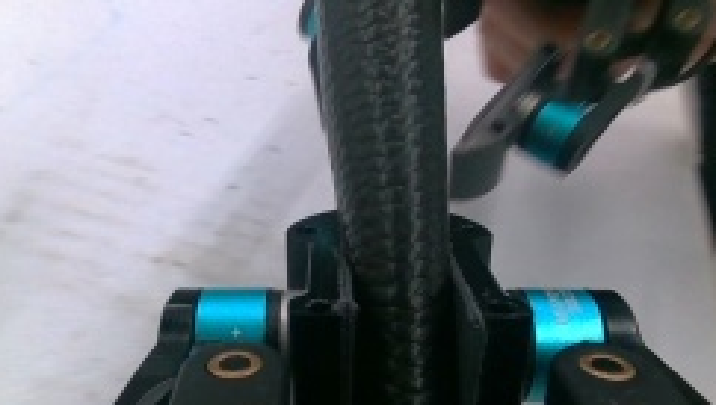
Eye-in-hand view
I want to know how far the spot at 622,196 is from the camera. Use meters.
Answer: 0.30 m
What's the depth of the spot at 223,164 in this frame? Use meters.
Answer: 0.26 m
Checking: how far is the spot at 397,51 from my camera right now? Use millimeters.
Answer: 99 mm
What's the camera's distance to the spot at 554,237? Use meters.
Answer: 0.27 m
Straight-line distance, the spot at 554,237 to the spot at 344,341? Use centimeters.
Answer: 21 cm
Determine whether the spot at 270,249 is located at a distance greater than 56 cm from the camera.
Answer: no
